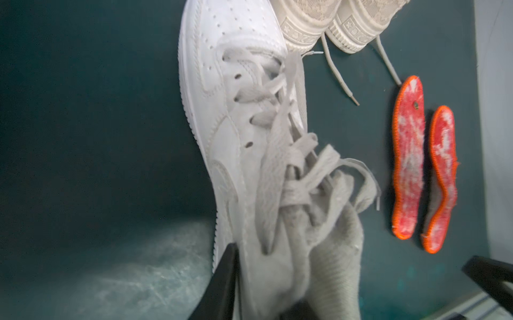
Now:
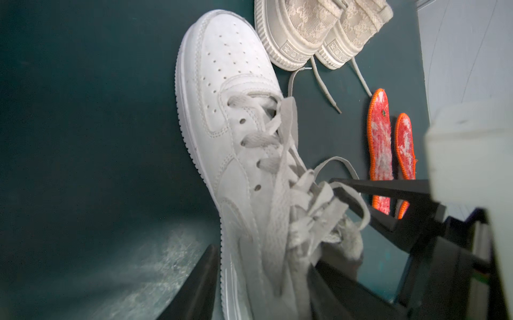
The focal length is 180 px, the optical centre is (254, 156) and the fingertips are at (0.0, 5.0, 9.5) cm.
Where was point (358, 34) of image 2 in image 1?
[381, 6]
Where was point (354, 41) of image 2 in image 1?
[376, 16]
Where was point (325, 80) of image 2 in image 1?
[340, 66]
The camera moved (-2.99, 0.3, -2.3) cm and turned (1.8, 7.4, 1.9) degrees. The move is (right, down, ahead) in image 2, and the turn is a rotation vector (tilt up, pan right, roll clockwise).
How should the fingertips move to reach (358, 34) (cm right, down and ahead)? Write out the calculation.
Match in image 1: (381, 6)
Lens distortion: small
Corrected for the turn = (381, 6) rotated by (-1.8, -7.4, -1.9) degrees = (342, 22)
Parallax in x = 342 − 358 = -16 px
Pixels from centre = 342 − 254 = 88 px
Depth = (focal length × move right − pixels from centre × move ahead) ÷ parallax = (180 × (-2.99) − 88 × (-2.3)) ÷ (-16) = (-538.2 − (-202.4)) ÷ (-16) = -335.8 ÷ (-16) = 21.0 cm
Right of the camera ≈ 12.1 cm
Down from the camera ≈ -13.4 cm
Offset = (right, down, depth) − fingertips = (12.1, -13.4, 21.0) − (0.0, 5.0, 9.5) = (12.1, -18.4, 11.5) cm
Between the fingers? no
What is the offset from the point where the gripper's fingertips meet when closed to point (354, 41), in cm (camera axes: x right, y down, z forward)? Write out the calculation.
Match in image 1: (376, 16)
Lens distortion: small
Corrected for the turn = (376, 16) rotated by (-1.8, -7.4, -1.9) degrees = (338, 31)
Parallax in x = 338 − 354 = -16 px
Pixels from centre = 338 − 254 = 84 px
Depth = (focal length × move right − pixels from centre × move ahead) ÷ parallax = (180 × (-2.99) − 84 × (-2.3)) ÷ (-16) = (-538.2 − (-193.2)) ÷ (-16) = -345 ÷ (-16) = 21.6 cm
Right of the camera ≈ 12.0 cm
Down from the camera ≈ -13.0 cm
Offset = (right, down, depth) − fingertips = (12.0, -13.0, 21.6) − (0.0, 5.0, 9.5) = (12.0, -18.0, 12.1) cm
Between the fingers? no
